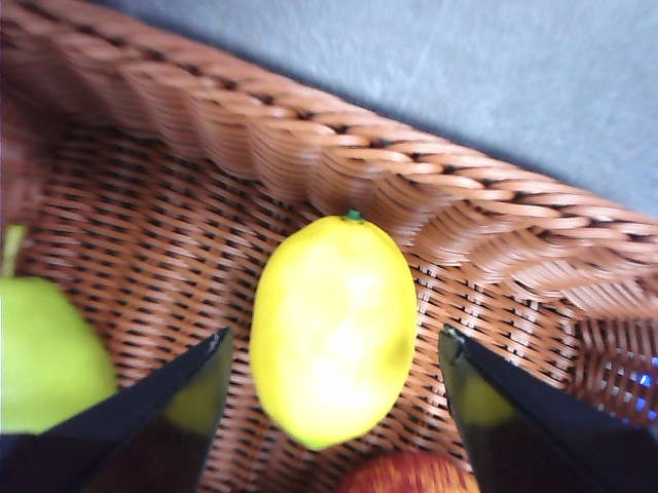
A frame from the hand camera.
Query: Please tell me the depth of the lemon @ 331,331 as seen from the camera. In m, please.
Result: 0.141m
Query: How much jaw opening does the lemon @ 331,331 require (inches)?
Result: 2.1in
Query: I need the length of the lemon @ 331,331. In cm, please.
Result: 7.7cm
